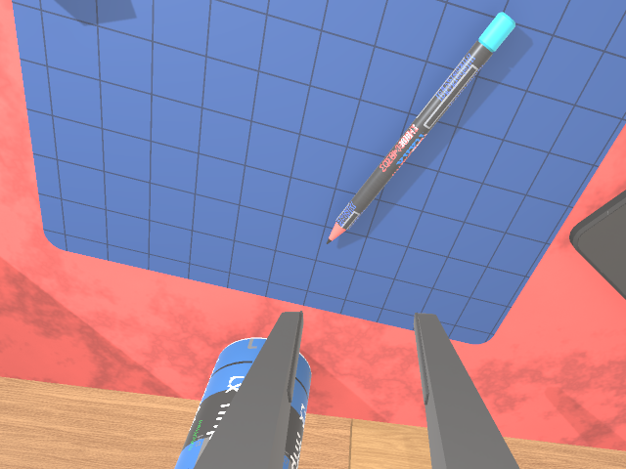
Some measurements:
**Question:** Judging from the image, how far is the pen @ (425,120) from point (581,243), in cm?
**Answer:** It comes to 11.0 centimeters.

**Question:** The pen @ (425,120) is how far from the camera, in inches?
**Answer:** Close to 7.7 inches.

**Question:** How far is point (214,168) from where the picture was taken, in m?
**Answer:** 0.230 meters from the camera.

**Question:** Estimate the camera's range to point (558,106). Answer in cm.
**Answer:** Around 19.1 centimeters.

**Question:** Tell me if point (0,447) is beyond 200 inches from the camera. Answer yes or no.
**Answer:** No

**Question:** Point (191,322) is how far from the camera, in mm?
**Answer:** It's about 293 millimeters away.

